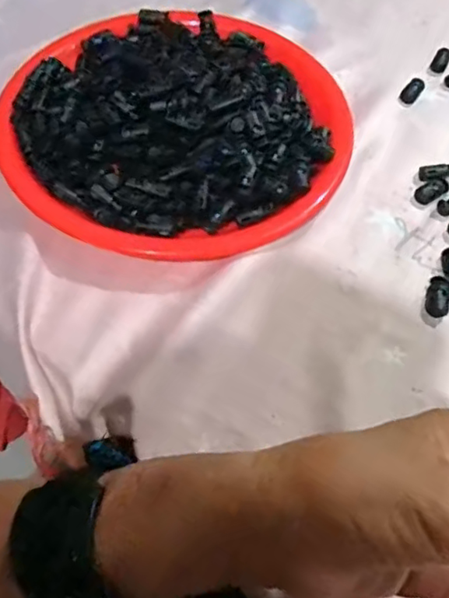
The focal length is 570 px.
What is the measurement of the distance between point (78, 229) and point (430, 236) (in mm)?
242

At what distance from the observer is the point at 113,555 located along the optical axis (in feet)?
0.71

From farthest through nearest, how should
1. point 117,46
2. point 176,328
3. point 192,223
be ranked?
point 117,46, point 192,223, point 176,328

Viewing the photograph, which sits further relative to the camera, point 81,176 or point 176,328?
point 81,176

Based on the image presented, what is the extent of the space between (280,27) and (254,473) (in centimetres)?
44.4

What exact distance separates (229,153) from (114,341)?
0.501 feet

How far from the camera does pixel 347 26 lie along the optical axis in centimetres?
53.8

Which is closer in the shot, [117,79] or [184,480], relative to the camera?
[184,480]

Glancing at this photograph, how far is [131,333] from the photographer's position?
1.143 feet

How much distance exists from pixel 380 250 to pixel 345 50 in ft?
0.75

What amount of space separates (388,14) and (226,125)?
0.904 ft

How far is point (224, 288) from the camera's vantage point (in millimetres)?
362

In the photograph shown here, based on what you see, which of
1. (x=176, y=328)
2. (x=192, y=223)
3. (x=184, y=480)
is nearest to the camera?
(x=184, y=480)

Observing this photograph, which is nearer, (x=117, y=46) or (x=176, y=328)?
(x=176, y=328)

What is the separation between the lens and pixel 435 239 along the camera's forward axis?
1.292ft

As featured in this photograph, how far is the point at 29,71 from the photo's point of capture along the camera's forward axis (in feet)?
1.41

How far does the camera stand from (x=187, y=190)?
0.39m

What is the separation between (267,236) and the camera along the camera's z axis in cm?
38.1

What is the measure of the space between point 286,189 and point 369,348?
120mm

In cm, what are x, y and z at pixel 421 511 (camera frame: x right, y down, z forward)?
(6.3, 6.8, 18.6)

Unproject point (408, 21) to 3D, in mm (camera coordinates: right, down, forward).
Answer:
(182, -273, 554)

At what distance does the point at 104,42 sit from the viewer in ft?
1.48

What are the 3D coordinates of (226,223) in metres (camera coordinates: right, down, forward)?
(0.001, -0.051, 0.383)
